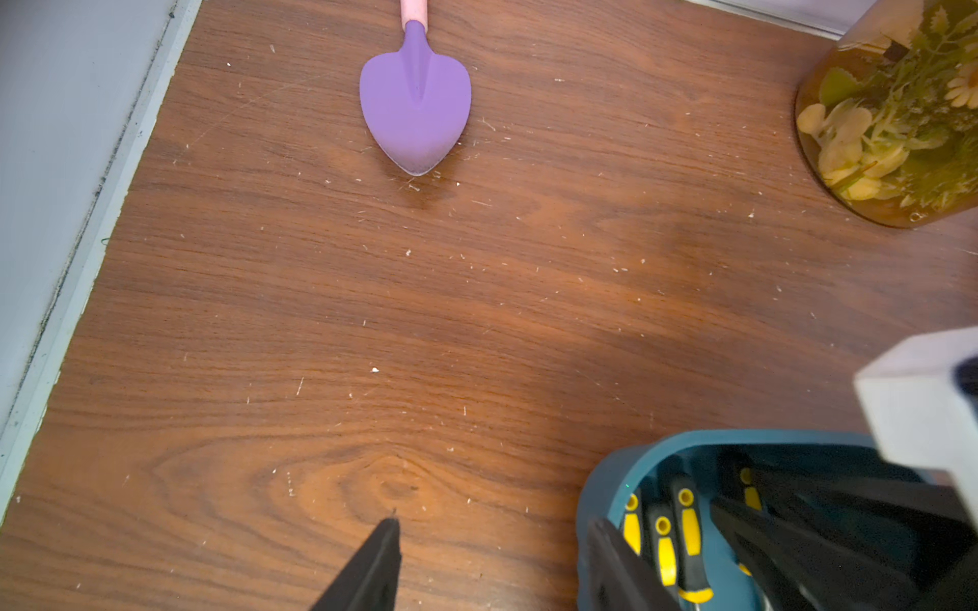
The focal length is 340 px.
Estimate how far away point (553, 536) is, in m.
0.191
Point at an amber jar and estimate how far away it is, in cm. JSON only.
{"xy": [888, 98], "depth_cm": 21.5}
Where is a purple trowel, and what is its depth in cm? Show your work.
Pixel: (415, 85)
Opposite edges: (363, 114), (458, 61)
Size in the image = √((458 − 363)² + (114 − 61)²) = 109 px
True size ≈ 7.7 cm
Depth = focal length × true size ÷ size in the image = 340 × 7.7 ÷ 109 = 24.0 cm
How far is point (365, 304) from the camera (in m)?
0.207
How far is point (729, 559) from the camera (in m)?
0.197
